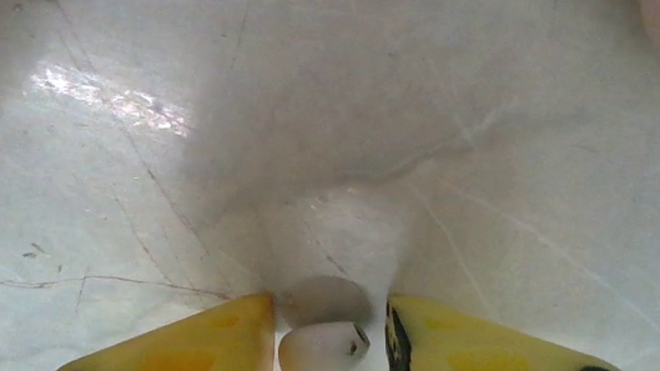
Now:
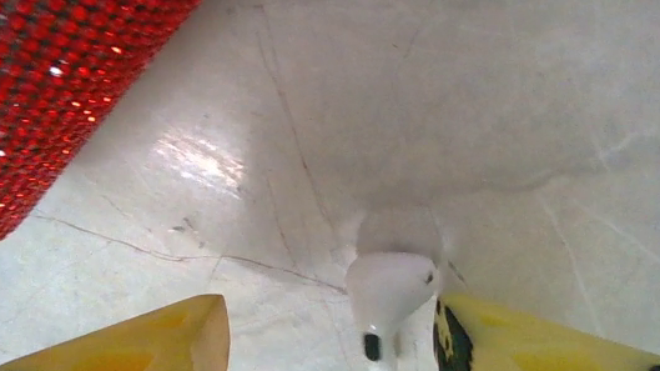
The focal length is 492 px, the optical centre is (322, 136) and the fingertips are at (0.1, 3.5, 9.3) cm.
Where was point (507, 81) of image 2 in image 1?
[356, 65]
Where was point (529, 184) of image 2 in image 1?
[397, 170]
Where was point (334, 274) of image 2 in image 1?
[210, 280]
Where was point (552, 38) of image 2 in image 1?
[398, 12]
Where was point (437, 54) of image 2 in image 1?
[273, 40]
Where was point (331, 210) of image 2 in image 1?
[192, 218]
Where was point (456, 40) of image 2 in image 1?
[291, 23]
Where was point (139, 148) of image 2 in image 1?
out of view
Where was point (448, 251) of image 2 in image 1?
[324, 246]
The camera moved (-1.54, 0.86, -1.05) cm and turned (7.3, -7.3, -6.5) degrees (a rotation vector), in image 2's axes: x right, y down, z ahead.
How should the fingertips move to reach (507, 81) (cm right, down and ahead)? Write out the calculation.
Same point in image 1: (356, 65)
Lens distortion: small
With the camera's turn undone = (356, 65) rotated by (-7.3, 7.3, 6.5) degrees = (424, 135)
Disparity in x = 424 - 507 = -83 px
Pixels from centre = 424 - 322 = 102 px
Depth = (focal length × move right - pixels from centre × move ahead) / disparity = (492 × (-1.54) - 102 × (-1.05)) / (-83) = (-757.68 - (-107.1)) / (-83) = -650.58 / (-83) = 7.8 cm
Right of the camera = (x - centre x) × depth / focal length = (507 - 322) × 7.8 / 492 = 2.9 cm
Down from the camera = (y - centre y) × depth / focal length = (81 - 136) × 7.8 / 492 = -0.9 cm
From the fingertips = (right, down, depth) - fingertips = (2.9, -0.9, 7.8) - (0.1, 3.5, 9.3) = (2.8, -4.4, -1.5) cm
Between the fingers? no
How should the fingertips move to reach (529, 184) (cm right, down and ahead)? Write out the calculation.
Same point in image 1: (397, 170)
Lens distortion: small
With the camera's turn undone = (397, 170) rotated by (-7.3, 7.3, 6.5) degrees = (457, 248)
Disparity in x = 457 - 529 = -72 px
Pixels from centre = 457 - 322 = 135 px
Depth = (focal length × move right - pixels from centre × move ahead) / disparity = (492 × (-1.54) - 135 × (-1.05)) / (-72) = (-757.68 - (-141.75)) / (-72) = -615.93 / (-72) = 8.6 cm
Right of the camera = (x - centre x) × depth / focal length = (529 - 322) × 8.6 / 492 = 3.6 cm
Down from the camera = (y - centre y) × depth / focal length = (184 - 136) × 8.6 / 492 = 0.8 cm
From the fingertips = (right, down, depth) - fingertips = (3.6, 0.8, 8.6) - (0.1, 3.5, 9.3) = (3.5, -2.7, -0.7) cm
Between the fingers? no
